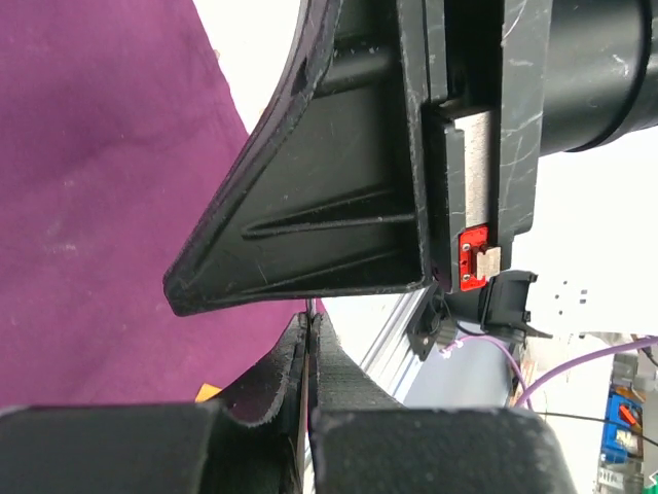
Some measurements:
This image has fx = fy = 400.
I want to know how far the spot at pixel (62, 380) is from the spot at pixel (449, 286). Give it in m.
0.209
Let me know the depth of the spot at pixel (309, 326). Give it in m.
0.126
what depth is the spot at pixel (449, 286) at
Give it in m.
0.111
